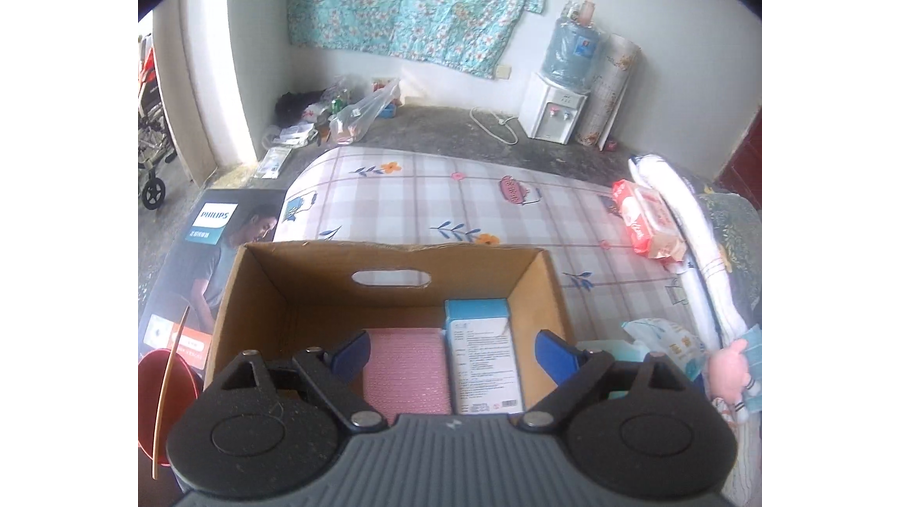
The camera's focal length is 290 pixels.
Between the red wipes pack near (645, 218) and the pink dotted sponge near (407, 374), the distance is 458mm.
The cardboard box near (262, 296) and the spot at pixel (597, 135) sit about 1939mm from each other.
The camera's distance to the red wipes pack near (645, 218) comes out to 428mm.
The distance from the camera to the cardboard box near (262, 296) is 244mm.
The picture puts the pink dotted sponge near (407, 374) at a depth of 260mm.
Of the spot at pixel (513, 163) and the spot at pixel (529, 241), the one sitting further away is the spot at pixel (513, 163).
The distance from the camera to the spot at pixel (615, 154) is 1653mm.
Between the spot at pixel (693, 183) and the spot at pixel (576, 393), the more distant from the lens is the spot at pixel (693, 183).
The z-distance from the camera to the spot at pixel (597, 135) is 1564mm.
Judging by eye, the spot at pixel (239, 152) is 1046mm from the camera.
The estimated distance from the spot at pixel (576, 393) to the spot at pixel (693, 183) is 779mm.
